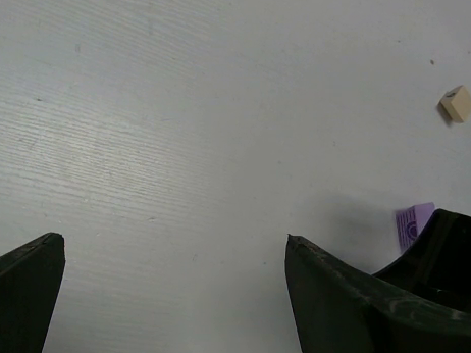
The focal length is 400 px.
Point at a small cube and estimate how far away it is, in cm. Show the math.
Position in the image: (458, 103)
Edge pixels: (450, 90), (468, 117)
Size in pixels = √((468 − 450)² + (117 − 90)²) = 32 px
True size ≈ 3.7 cm
Depth = focal length × true size / size in pixels = 400 × 3.7 / 32 = 46.2 cm
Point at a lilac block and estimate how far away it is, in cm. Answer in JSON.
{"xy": [413, 219], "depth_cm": 40.6}
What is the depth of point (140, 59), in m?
0.327
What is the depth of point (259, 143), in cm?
36.6
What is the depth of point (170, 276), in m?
0.324
